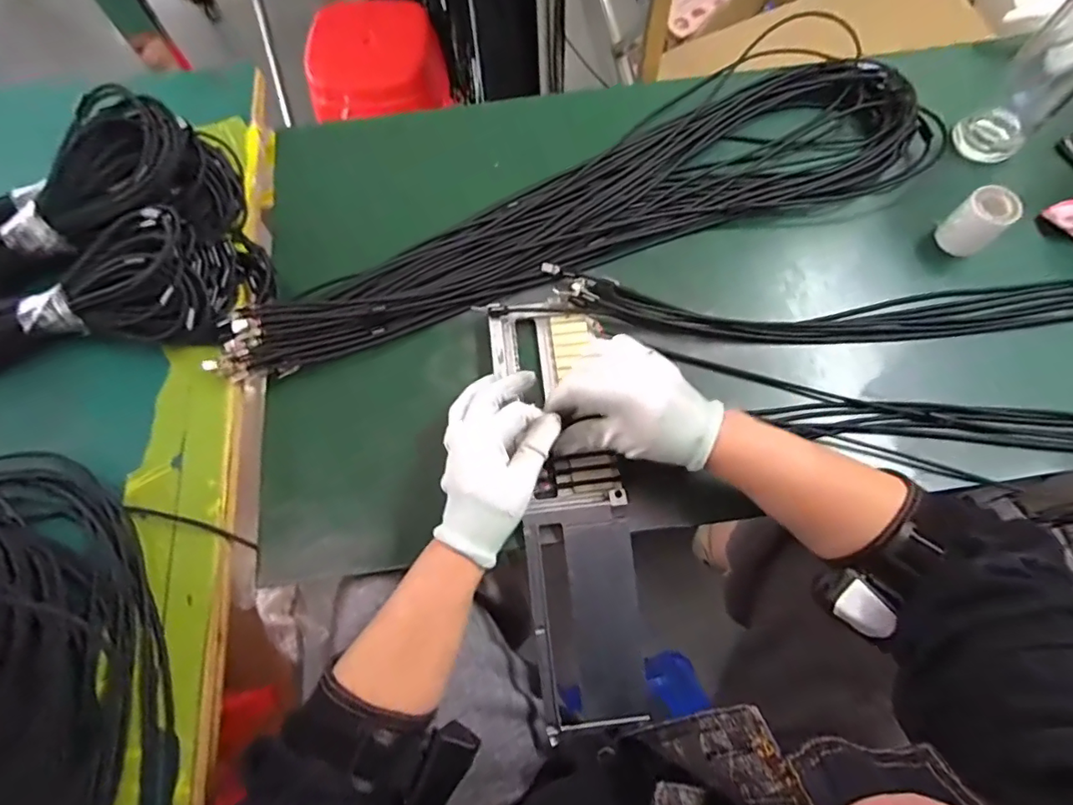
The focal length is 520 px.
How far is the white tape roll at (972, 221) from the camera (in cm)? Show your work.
Edge pixels: (942, 251), (1013, 191)
Physical span ≈ 9.1 cm
Span in pixels = √((1013 − 942)² + (251 − 191)²) = 93 px
Distance from the camera = focal length × physical span ÷ span in pixels = 520 × 9.1 ÷ 93 = 50.9 cm
